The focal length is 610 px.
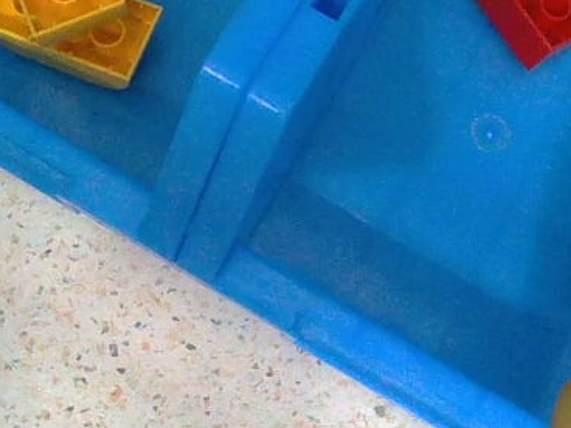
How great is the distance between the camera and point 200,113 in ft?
0.446

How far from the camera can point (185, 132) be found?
0.464 ft

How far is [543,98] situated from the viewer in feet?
0.843

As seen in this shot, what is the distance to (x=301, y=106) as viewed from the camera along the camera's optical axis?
13.7 cm

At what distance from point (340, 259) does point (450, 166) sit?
0.195 feet

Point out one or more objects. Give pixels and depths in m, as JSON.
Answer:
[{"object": "blue tray", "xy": [225, 200], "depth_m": 0.151}]

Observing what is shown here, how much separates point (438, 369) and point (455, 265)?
70mm

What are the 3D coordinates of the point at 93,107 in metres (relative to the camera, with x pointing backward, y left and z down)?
(-0.235, 0.076, -0.042)

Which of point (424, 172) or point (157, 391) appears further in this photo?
point (424, 172)

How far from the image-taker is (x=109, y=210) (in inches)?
6.97

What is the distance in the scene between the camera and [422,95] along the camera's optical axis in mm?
251

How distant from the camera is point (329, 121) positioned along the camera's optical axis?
24.4 centimetres

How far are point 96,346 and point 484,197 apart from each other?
0.527ft

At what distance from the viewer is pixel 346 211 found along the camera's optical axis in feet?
0.782

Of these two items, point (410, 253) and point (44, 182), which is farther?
point (410, 253)

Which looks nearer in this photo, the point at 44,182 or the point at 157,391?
the point at 44,182

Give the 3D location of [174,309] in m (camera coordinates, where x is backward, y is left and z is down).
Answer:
(-0.228, 0.042, 0.036)

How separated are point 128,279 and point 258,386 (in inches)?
2.47
